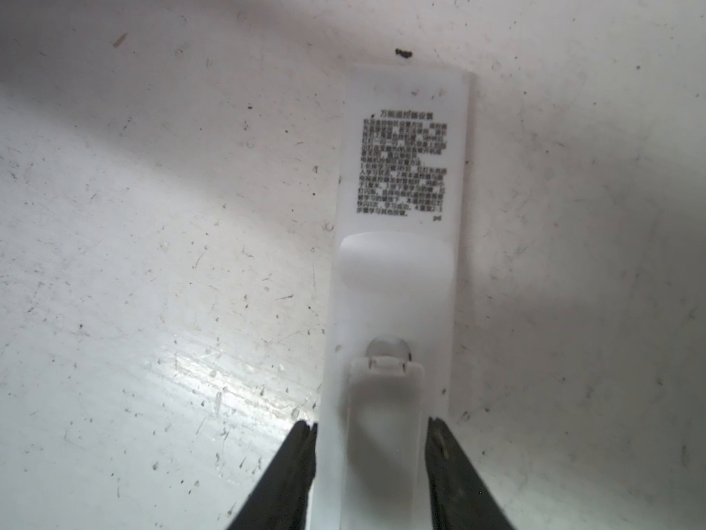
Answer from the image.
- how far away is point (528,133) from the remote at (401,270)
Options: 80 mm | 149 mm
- 80 mm
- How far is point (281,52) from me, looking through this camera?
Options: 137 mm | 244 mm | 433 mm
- 137 mm
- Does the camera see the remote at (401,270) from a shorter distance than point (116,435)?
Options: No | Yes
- Yes
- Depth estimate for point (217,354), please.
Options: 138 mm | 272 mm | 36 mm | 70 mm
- 138 mm
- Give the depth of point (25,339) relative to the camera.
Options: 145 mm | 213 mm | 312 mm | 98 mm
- 145 mm
